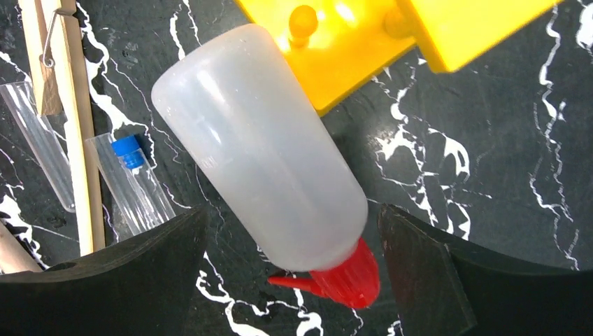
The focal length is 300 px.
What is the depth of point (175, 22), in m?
0.154
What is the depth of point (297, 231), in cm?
12.7
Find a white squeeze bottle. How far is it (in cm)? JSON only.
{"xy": [259, 154], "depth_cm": 11.4}
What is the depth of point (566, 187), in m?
0.183
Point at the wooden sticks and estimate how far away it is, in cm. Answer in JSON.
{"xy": [70, 126], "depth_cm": 15.9}
